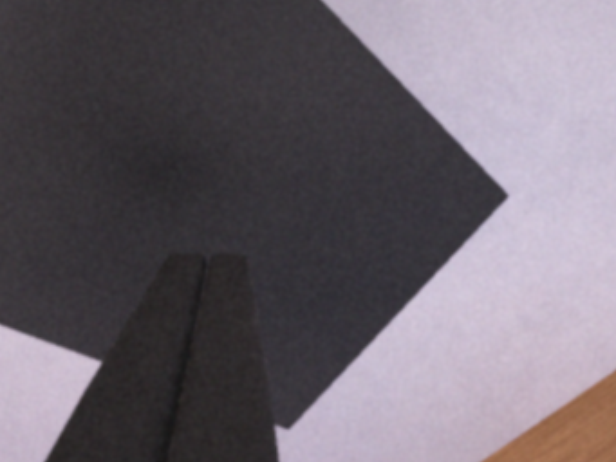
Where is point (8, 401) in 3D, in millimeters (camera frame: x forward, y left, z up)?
(218, 124, -70)

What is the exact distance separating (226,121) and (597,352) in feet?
1.140

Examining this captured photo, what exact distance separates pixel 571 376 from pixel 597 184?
151mm

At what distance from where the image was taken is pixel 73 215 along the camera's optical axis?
105 millimetres

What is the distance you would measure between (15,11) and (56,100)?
0.015 metres

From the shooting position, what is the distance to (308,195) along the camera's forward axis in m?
0.123

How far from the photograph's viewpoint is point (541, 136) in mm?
253

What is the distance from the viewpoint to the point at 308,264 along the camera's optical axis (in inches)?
5.22

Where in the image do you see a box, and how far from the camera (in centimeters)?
(118, 118), 9.9 centimeters

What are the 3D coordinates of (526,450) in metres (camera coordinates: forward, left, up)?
(1.456, -0.573, -0.577)

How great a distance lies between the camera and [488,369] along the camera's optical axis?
0.331 m

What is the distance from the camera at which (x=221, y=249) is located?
121mm

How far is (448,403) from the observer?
334mm

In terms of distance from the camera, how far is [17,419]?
0.734 feet
